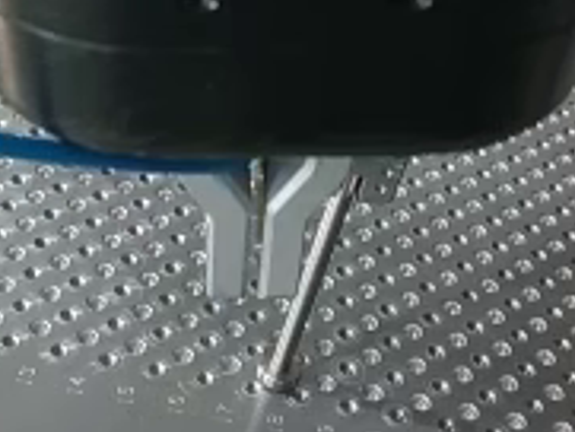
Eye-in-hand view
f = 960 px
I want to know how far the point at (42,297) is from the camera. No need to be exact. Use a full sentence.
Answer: Judging by eye, the point at (42,297) is 40cm from the camera.
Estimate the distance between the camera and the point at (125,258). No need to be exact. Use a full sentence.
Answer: The estimated depth of the point at (125,258) from the camera is 43cm.
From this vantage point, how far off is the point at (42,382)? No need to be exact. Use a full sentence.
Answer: Seen from the camera, the point at (42,382) lies at a depth of 37cm.
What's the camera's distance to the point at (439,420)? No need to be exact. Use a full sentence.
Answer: The range from the camera to the point at (439,420) is 41cm.
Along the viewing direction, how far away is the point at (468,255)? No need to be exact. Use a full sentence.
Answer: The distance between the lens and the point at (468,255) is 49cm.
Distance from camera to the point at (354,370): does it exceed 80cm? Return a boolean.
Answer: False
